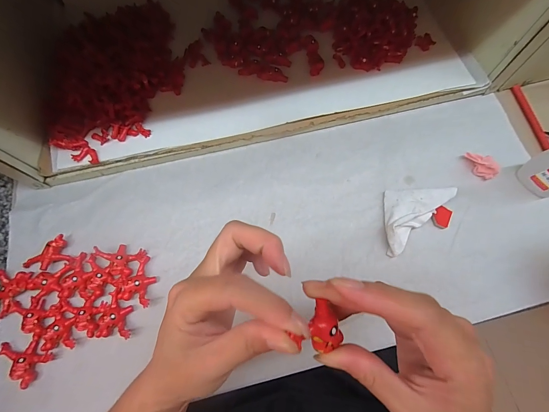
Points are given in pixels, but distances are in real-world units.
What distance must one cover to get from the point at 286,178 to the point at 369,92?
0.15m

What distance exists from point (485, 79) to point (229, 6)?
0.35 m

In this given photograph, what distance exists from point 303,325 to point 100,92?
354 mm

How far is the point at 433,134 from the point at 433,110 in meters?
0.03

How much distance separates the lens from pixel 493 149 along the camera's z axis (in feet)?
1.09

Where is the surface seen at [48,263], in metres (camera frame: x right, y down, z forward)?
(-0.241, 0.061, 0.297)

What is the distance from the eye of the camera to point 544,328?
914mm

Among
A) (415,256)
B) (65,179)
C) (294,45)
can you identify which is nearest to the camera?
(415,256)

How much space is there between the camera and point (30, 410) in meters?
0.26

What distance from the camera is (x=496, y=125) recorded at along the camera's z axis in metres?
0.35

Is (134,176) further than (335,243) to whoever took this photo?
Yes

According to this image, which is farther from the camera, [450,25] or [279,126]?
[450,25]

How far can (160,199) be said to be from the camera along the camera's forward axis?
0.33m

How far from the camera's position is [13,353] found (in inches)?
10.57

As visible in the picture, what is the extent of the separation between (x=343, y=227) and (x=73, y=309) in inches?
11.61

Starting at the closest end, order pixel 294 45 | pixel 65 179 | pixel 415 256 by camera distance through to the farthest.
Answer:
pixel 415 256 → pixel 65 179 → pixel 294 45

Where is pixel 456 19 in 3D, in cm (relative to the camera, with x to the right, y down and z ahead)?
(23.7, -24.3, 36.4)

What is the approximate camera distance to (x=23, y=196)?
0.33 metres

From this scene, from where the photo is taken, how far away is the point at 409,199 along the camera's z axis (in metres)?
0.30

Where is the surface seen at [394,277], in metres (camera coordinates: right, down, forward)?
(0.123, 0.072, 0.285)

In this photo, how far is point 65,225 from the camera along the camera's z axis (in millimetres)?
318

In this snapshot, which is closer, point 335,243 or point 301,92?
point 335,243

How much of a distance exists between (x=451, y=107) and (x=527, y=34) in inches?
3.64
